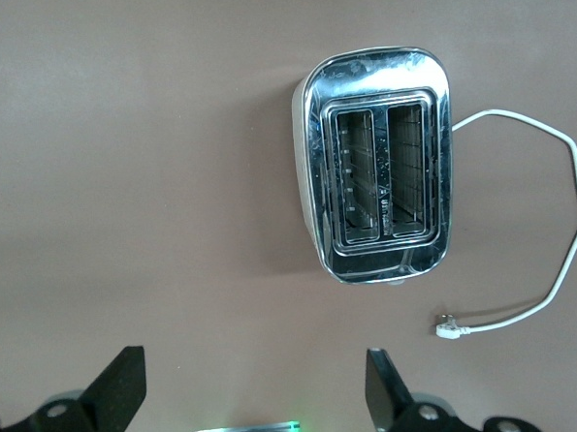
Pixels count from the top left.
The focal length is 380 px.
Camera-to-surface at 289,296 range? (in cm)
61.7 cm
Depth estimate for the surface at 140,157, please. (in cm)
54.3 cm
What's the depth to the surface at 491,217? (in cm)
60.5 cm
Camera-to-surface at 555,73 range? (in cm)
55.4 cm
